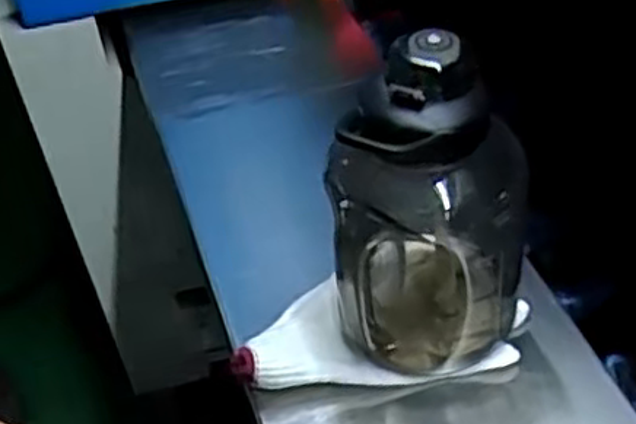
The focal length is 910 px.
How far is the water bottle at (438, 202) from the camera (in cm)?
57.9
